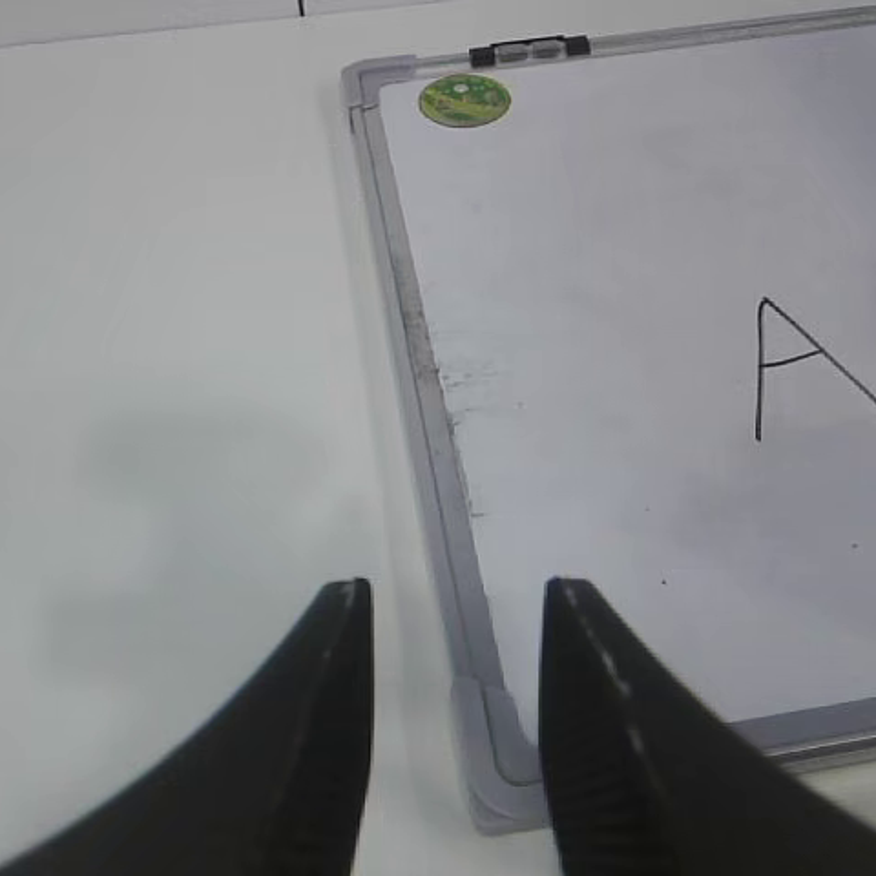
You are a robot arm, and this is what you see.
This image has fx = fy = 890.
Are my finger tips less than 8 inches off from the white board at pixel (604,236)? no
